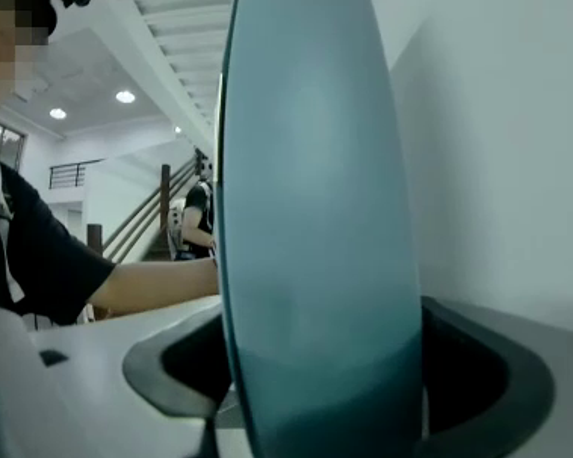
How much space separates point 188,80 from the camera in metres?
2.109

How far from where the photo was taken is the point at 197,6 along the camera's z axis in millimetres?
1185

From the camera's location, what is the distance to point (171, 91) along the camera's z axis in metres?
1.973

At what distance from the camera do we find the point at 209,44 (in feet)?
5.251

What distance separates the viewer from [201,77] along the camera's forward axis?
81.93 inches

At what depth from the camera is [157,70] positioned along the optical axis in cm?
163.5

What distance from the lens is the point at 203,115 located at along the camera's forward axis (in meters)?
2.961
